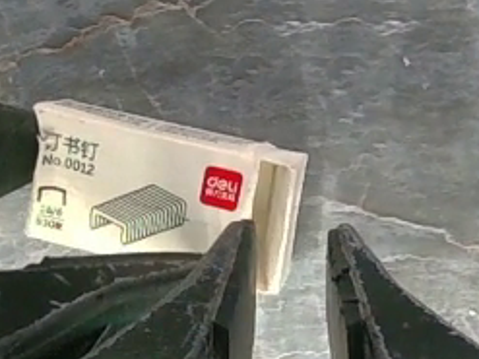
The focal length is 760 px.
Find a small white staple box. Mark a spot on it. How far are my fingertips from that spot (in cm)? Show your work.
Where the fingertips would meet: at (288, 244), depth ≈ 14.9 cm
Small white staple box: at (123, 185), depth ≈ 16.5 cm
Ahead = object depth - fingertip depth = 16.5 - 14.9 = 1.6 cm
Right of the fingertips ≈ -3.6 cm
Down from the fingertips ≈ -1.1 cm
Distance = sqrt(ahead^2 + right^2 + down^2) = sqrt(1.6^2 + (-3.6)^2 + (-1.1)^2) = 4.1 cm
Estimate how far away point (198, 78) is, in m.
0.174
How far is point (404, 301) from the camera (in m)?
0.103
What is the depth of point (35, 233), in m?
0.173
